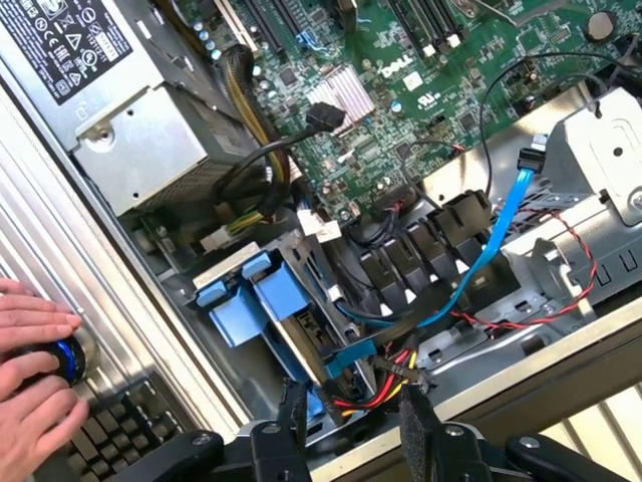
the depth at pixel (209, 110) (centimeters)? 27.0 centimeters
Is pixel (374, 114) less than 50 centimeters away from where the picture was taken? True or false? True
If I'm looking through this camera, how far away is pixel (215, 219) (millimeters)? 324 millimeters
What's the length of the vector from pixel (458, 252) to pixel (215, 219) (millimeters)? 192 millimeters
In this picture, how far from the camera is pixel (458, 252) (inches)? 11.0 inches
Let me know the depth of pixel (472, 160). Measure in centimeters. 36.0 centimeters
